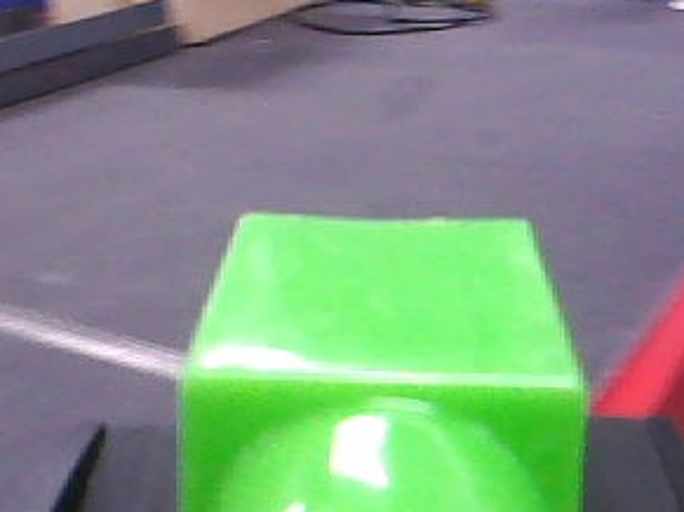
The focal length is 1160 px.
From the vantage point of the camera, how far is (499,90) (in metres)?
1.440

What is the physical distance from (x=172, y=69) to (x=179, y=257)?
2.154ft

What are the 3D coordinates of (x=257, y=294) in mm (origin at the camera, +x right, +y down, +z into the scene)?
(-7, 3, 100)

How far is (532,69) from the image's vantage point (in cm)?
152.9

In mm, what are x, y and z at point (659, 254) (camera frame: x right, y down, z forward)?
(257, -2, 948)

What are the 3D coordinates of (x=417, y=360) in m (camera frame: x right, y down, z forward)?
(0.006, 0.008, 0.092)

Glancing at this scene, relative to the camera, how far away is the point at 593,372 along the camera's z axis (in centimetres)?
76.6

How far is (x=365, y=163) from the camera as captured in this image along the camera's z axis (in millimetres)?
1189

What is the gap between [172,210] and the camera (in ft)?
3.533

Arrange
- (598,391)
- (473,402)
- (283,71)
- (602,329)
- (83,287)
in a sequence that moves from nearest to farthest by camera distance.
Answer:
1. (473,402)
2. (598,391)
3. (602,329)
4. (83,287)
5. (283,71)

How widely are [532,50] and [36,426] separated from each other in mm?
1086

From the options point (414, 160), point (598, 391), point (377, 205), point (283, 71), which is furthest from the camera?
point (283, 71)

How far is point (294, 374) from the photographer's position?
0.296ft

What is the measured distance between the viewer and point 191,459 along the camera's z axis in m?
0.091

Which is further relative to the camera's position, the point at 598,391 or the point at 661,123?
the point at 661,123

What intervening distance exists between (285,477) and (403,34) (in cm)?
170.8

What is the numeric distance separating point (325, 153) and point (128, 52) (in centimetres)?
48.3

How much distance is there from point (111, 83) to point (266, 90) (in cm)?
20.9

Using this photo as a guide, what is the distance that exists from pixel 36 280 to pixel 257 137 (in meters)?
0.399

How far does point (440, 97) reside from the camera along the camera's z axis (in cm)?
140.9

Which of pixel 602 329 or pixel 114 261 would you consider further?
pixel 114 261

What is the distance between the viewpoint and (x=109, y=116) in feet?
4.468

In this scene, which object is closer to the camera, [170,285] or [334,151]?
[170,285]
